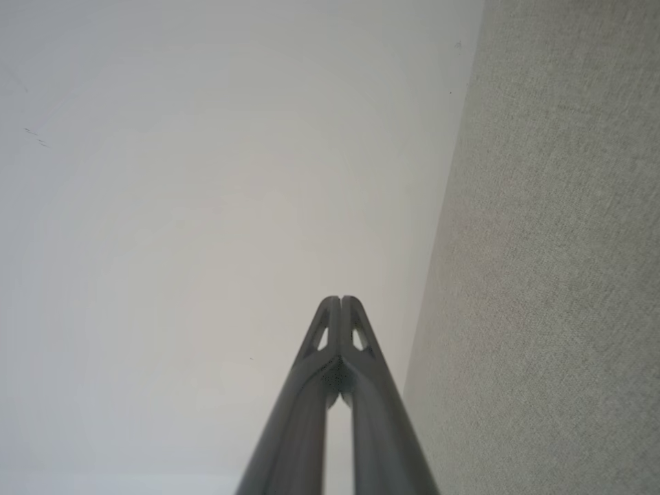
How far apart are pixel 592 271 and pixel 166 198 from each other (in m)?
0.591

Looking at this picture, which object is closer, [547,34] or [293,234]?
[547,34]

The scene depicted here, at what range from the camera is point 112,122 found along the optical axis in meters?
0.521

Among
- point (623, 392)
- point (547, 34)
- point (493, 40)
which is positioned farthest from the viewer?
point (493, 40)

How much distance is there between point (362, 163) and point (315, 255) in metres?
0.193

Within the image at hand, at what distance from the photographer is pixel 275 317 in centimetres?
69.9

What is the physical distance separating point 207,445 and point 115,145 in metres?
0.737

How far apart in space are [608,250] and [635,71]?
7.8 centimetres

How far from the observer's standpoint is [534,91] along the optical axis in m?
0.206

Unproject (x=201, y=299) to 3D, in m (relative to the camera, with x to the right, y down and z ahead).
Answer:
(-0.254, 0.102, 0.670)

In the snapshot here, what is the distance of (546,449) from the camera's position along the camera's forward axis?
0.187 meters

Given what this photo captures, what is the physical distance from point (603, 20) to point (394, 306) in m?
0.598

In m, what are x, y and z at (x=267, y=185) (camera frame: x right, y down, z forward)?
(-0.108, -0.106, 0.580)

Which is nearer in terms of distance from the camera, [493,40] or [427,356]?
[493,40]

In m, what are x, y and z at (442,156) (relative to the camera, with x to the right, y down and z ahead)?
(0.190, -0.155, 0.569)

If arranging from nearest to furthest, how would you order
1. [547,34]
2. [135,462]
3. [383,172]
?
[547,34]
[383,172]
[135,462]

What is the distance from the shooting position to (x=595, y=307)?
0.512 ft

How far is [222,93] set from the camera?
1.676 feet

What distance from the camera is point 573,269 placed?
170 millimetres

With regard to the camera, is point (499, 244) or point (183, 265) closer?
point (499, 244)

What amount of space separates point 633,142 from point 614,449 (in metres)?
0.136

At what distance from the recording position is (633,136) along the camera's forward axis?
136 mm

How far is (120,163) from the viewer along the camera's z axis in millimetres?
546
